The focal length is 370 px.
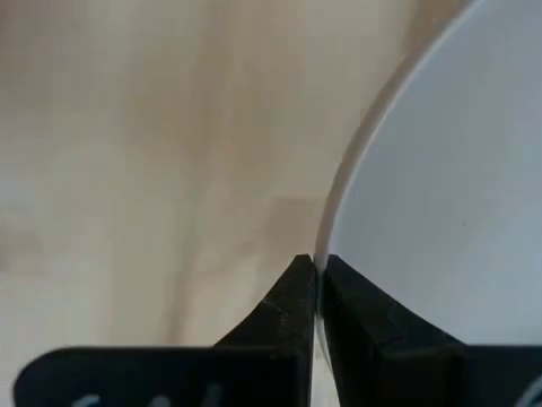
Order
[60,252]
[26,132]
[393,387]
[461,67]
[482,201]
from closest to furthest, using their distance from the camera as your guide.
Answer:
[393,387] < [461,67] < [482,201] < [26,132] < [60,252]

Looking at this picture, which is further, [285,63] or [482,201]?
[285,63]

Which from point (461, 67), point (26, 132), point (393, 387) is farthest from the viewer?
point (26, 132)

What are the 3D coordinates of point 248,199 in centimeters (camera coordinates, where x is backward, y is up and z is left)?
(-22.9, 0.2, 1.3)

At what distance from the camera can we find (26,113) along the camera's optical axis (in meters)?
0.156

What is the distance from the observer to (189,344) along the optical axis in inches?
10.32

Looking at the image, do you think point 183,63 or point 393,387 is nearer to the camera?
point 393,387

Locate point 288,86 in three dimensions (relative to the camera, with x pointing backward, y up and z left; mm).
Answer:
(-206, 66, -10)

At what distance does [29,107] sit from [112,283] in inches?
3.98

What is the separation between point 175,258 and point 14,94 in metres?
0.115

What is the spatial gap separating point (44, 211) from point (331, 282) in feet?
0.496

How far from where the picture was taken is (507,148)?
115 millimetres

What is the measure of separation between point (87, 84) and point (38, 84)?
1.8 centimetres

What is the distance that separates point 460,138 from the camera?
11.1 centimetres

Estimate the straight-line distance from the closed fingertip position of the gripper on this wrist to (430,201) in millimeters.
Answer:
44

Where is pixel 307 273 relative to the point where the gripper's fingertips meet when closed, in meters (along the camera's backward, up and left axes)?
(0.017, 0.002, 0.006)

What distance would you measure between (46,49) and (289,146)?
5.09 inches

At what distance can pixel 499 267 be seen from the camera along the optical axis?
0.436 feet

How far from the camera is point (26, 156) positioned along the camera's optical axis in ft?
0.534

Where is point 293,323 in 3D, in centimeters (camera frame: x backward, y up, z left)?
(-6.6, -2.2, -0.4)

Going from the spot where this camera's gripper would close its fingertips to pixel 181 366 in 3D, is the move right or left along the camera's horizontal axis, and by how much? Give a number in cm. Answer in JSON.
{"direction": "left", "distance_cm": 2.4}

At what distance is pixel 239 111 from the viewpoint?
200mm

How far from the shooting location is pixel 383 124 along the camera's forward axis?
0.105m

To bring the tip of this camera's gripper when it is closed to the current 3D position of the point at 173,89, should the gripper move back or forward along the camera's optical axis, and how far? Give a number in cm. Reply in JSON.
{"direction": "forward", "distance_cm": 7.1}

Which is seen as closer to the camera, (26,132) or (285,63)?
(26,132)

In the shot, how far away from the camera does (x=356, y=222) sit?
0.116 meters

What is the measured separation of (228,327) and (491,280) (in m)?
0.189
